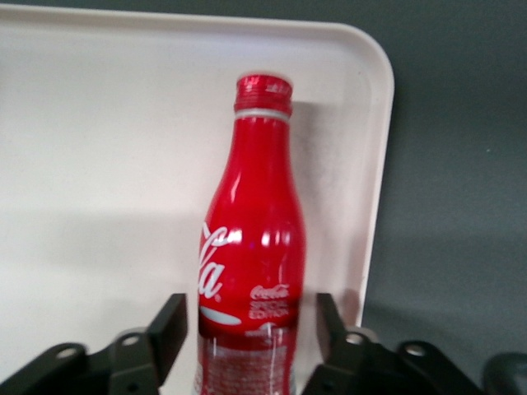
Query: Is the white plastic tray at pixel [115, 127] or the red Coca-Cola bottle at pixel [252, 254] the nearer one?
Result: red Coca-Cola bottle
